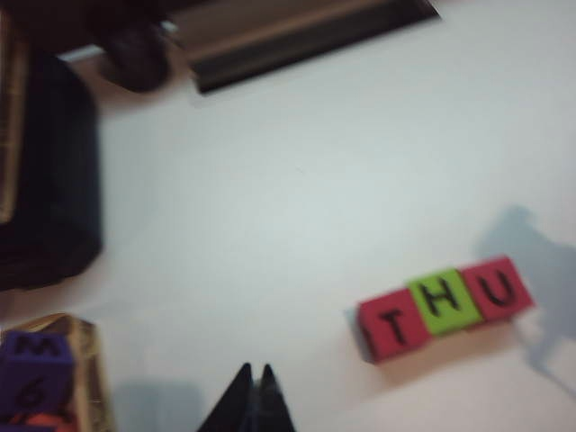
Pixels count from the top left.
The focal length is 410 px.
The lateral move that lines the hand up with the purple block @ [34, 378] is 214 mm left.
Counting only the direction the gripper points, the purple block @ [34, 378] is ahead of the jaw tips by 170 mm.
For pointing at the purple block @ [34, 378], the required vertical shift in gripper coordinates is down.
